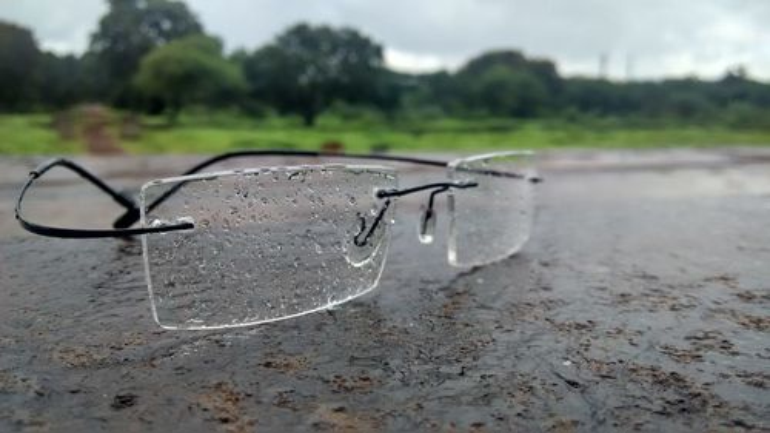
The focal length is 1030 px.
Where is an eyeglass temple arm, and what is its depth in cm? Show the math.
Position in the image: (305, 153)
Opposite edges: (114, 224), (539, 177)
Span in pixels = √((539 − 114)² + (224 − 177)²) = 428 px
True span ≈ 10.8 cm
Distance from the camera = focal length × true span ÷ span in pixels = 1030 × 10.8 ÷ 428 = 26.0 cm
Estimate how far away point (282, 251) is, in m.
0.20
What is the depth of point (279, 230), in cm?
19.5
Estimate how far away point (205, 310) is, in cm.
18.8
